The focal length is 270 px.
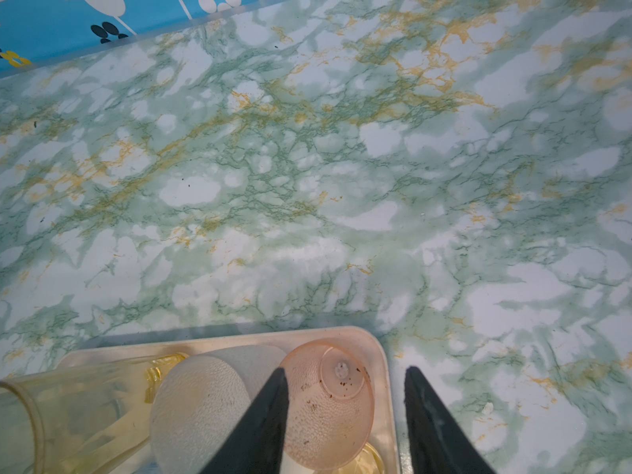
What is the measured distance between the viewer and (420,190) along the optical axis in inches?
10.52

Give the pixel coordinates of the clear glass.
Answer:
[198,402]

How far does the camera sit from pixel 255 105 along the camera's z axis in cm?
34.8

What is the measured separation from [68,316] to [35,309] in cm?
5.6

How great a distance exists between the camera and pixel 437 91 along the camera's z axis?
0.922 ft

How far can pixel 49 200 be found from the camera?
417 mm

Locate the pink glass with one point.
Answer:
(326, 410)

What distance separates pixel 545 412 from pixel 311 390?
19.8 cm

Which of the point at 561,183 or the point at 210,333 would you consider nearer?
the point at 561,183

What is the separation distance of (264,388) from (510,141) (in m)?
0.303

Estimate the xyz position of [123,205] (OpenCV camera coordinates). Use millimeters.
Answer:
(-249, -40, 377)

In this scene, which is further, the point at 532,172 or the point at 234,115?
the point at 234,115

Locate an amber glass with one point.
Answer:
[27,419]

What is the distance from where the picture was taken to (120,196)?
0.382 metres

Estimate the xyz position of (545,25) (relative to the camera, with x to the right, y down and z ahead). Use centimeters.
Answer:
(25.2, -21.9, 25.9)

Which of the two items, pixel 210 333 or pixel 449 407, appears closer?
pixel 449 407

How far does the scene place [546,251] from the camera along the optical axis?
0.733 feet

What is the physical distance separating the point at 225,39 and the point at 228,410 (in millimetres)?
426

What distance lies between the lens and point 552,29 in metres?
0.256

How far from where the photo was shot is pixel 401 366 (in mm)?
243
